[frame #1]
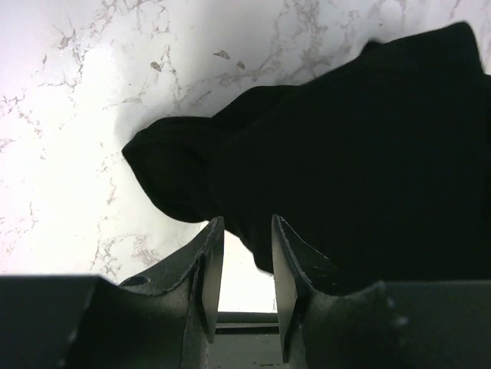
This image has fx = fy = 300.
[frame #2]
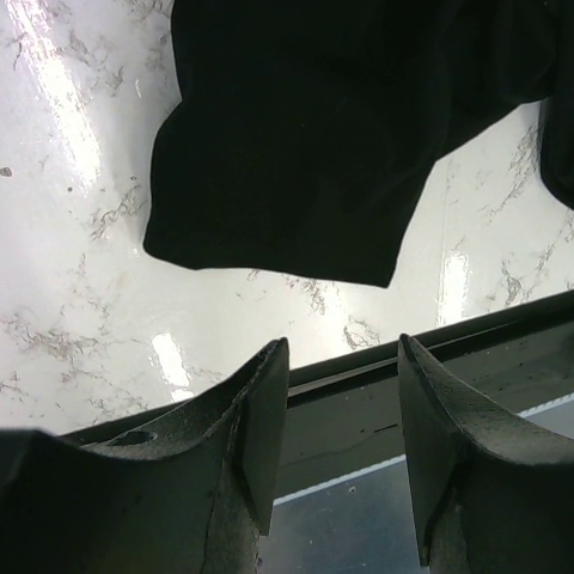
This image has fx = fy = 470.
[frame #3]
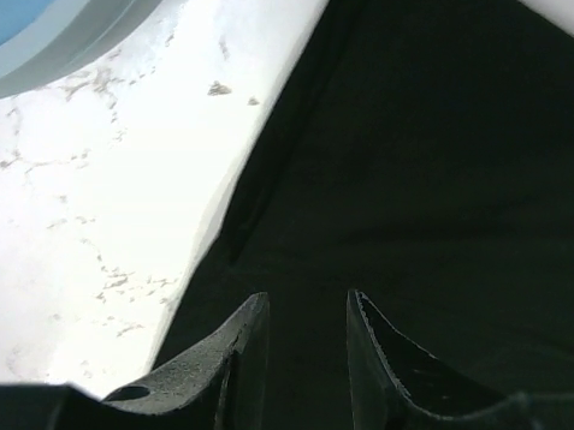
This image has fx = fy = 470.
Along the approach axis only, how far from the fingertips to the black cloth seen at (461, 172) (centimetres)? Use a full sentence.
Moving straight along its axis, the tool tip reaches the level of the black cloth seen at (461, 172) after 8.7 centimetres.
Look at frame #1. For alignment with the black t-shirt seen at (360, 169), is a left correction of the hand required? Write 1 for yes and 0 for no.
0
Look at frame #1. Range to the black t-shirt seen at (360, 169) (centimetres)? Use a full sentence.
The distance between the camera and the black t-shirt seen at (360, 169) comes out to 24.6 centimetres.
